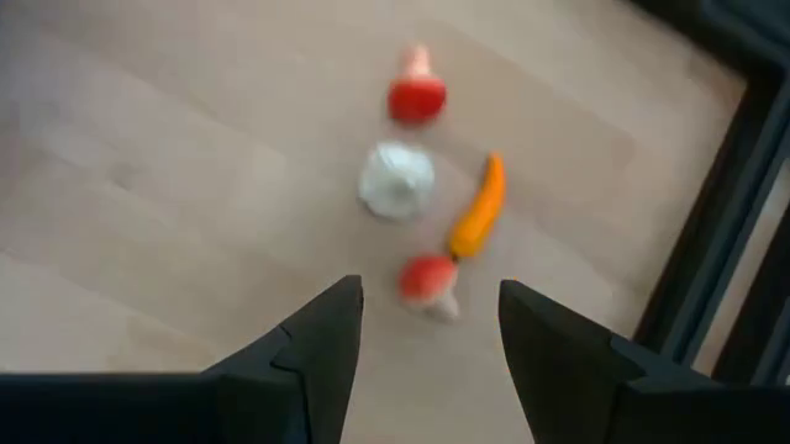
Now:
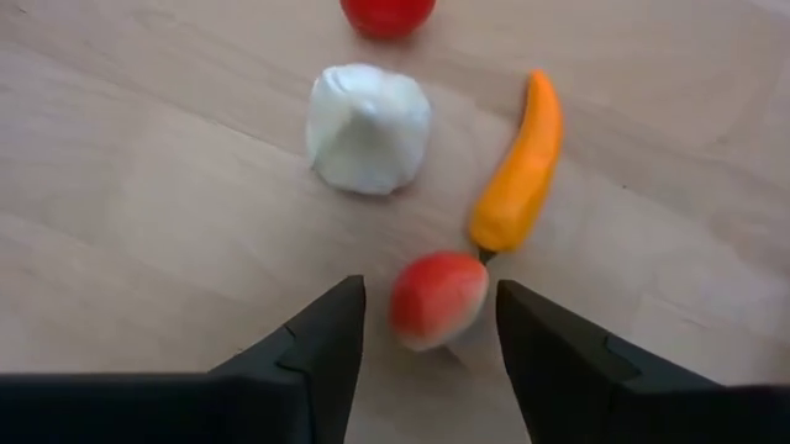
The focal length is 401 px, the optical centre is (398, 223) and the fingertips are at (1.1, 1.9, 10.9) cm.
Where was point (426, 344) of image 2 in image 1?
[422, 305]
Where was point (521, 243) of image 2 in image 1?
[476, 253]
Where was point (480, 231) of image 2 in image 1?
[454, 244]
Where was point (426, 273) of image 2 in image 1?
[424, 266]
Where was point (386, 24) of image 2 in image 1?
[413, 117]
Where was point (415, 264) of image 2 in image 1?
[416, 260]
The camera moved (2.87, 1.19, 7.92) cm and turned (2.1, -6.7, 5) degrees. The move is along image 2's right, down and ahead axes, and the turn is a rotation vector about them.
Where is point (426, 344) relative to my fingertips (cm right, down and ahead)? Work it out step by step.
In image 1: (422, 305)
Lens distortion: small
Corrected for the turn = (422, 305) rotated by (-2.1, 6.7, -5) degrees = (478, 317)
Shift in x = 478 - 426 = 52 px
Pixels from centre = 478 - 398 = 80 px
Depth = (focal length × move right - pixels from centre × move ahead) / shift = (401 × 2.87 - 80 × 7.92) / 52 = (1150.87 - 633.6) / 52 = 517.27 / 52 = 9.9 cm
Right of the camera = (x - centre x) × depth / focal length = (426 - 398) × 9.9 / 401 = 0.7 cm
Down from the camera = (y - centre y) × depth / focal length = (344 - 223) × 9.9 / 401 = 3.0 cm
Offset = (right, down, depth) - fingertips = (0.7, 3.0, 9.9) - (1.1, 1.9, 10.9) = (-0.4, 1.1, -1.0) cm
Between the fingers? yes
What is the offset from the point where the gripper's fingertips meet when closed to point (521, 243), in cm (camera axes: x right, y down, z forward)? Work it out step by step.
In image 1: (476, 253)
Lens distortion: small
Corrected for the turn = (476, 253) rotated by (-2.1, 6.7, -5) degrees = (529, 260)
Shift in y = 260 - 243 = 17 px
Pixels from centre = 260 - 223 = 37 px
Depth = (focal length × move down - pixels from centre × move ahead) / shift = (401 × 1.19 - 37 × 7.92) / 17 = (477.19 - 293.04) / 17 = 184.15 / 17 = 10.8 cm
Right of the camera = (x - centre x) × depth / focal length = (521 - 398) × 10.8 / 401 = 3.3 cm
Down from the camera = (y - centre y) × depth / focal length = (243 - 223) × 10.8 / 401 = 0.5 cm
Offset = (right, down, depth) - fingertips = (3.3, 0.5, 10.8) - (1.1, 1.9, 10.9) = (2.2, -1.4, -0.1) cm
Between the fingers? maybe
